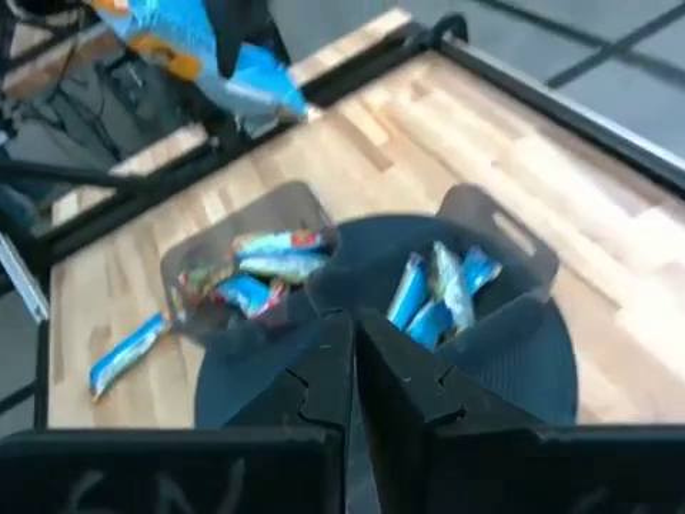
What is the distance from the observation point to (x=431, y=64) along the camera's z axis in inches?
29.61

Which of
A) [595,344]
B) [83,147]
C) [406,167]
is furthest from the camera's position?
[83,147]

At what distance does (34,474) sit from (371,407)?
64mm

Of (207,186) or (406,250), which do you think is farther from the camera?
(207,186)

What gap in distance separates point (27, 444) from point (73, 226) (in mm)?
843

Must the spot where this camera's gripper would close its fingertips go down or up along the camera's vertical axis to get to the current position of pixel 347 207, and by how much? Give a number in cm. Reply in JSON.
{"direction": "up", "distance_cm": 8.2}

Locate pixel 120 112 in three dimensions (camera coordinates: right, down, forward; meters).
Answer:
(-1.228, -0.802, 2.494)

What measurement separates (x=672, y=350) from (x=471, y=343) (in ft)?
0.55

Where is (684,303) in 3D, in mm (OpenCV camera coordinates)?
(295, 40, 416)

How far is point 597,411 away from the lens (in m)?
0.38

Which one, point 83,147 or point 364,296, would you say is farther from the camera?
point 83,147

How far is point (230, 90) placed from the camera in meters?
0.19

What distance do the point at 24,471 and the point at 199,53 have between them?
0.17 metres

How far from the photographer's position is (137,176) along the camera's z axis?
0.71 meters

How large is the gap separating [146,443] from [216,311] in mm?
548

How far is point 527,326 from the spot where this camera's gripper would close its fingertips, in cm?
35.4

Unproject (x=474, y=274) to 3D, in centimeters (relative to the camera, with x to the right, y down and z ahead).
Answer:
(13.0, 1.7, 46.8)

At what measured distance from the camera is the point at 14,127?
5.130ft

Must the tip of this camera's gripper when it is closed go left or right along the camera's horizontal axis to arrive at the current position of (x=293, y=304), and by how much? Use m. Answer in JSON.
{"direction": "left", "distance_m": 0.057}

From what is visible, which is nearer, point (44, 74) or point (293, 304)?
point (293, 304)

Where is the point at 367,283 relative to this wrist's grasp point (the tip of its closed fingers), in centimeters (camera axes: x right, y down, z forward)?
(2.1, 1.0, 39.0)

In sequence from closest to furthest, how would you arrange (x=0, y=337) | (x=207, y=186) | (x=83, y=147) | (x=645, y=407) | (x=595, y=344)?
(x=645, y=407) → (x=595, y=344) → (x=207, y=186) → (x=83, y=147) → (x=0, y=337)

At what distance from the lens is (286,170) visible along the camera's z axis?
699mm

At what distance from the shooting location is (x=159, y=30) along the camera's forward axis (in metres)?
0.15

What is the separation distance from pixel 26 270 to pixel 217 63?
66.6cm

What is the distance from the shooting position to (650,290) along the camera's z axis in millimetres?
431

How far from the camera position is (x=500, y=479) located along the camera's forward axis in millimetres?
44
